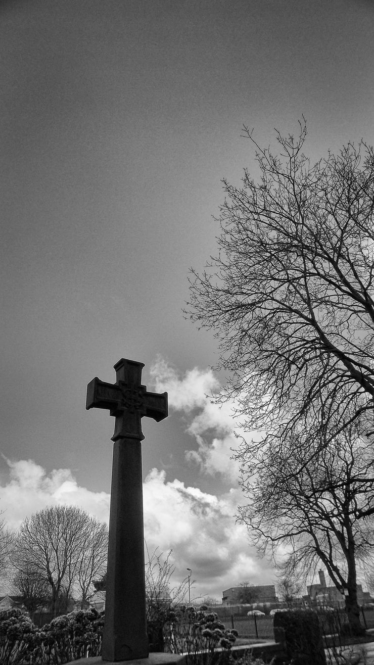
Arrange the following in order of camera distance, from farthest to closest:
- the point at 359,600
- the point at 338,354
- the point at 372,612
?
the point at 359,600 > the point at 372,612 > the point at 338,354

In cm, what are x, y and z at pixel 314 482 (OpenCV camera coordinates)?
(468, 552, 1485)

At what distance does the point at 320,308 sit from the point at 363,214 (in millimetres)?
2055

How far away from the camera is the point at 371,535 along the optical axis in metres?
16.2

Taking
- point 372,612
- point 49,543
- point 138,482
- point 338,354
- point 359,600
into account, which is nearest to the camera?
point 138,482

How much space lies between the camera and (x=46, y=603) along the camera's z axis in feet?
101

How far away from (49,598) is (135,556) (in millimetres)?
33042

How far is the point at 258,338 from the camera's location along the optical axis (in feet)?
26.7

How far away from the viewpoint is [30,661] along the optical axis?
707 cm

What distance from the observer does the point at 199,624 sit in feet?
20.8

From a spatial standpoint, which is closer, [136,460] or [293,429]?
[136,460]

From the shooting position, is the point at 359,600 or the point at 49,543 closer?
the point at 49,543

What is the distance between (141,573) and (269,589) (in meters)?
76.5

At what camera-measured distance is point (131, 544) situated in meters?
4.56

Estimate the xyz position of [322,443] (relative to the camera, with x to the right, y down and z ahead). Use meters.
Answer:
(2.51, 2.06, 7.52)

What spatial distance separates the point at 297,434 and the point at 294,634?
3.99 m

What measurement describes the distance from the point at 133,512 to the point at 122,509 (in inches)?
5.4

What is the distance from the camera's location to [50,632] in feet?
20.8

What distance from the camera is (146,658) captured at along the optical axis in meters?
4.05

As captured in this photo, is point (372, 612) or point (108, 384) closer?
point (108, 384)

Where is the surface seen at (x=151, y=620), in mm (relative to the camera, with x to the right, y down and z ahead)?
(-563, 4548, 6395)

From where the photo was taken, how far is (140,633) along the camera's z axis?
4211mm

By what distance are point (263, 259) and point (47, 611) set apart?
31.0 meters
